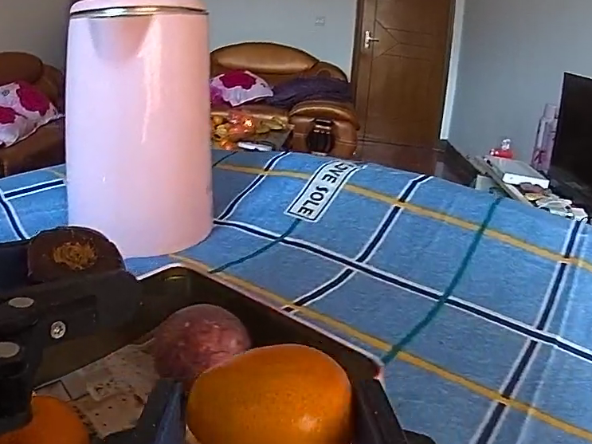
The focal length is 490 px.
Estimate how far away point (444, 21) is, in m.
3.79
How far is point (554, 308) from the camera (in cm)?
32.1
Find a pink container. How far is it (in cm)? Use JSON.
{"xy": [136, 53], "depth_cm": 33.8}
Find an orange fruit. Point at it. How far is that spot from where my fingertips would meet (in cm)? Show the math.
Where the fingertips would meet: pixel (268, 400), depth ≈ 12.9 cm
Orange fruit: pixel (268, 412), depth ≈ 10.3 cm
Ahead = object depth - fingertip depth = 10.3 - 12.9 = -2.6 cm
Right of the fingertips ≈ 0.0 cm
Down from the fingertips ≈ -0.5 cm
Straight-line distance = sqrt(ahead^2 + right^2 + down^2) = sqrt((-2.6)^2 + 0.0^2 + (-0.5)^2) = 2.6 cm
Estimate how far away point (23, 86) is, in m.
2.70
